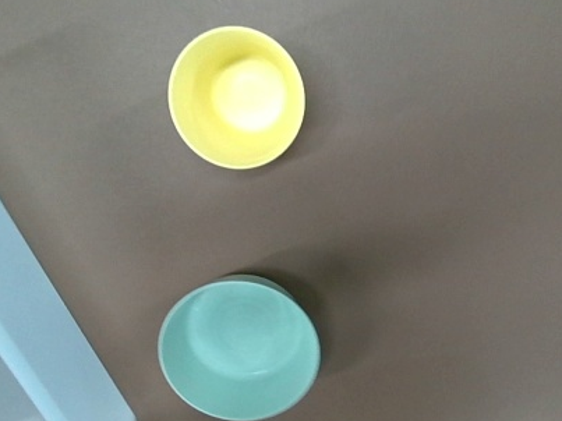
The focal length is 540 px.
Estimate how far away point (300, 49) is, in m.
0.367
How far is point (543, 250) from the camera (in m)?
0.429
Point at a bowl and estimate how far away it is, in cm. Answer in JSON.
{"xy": [236, 101], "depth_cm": 37.2}
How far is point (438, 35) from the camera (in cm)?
36.6
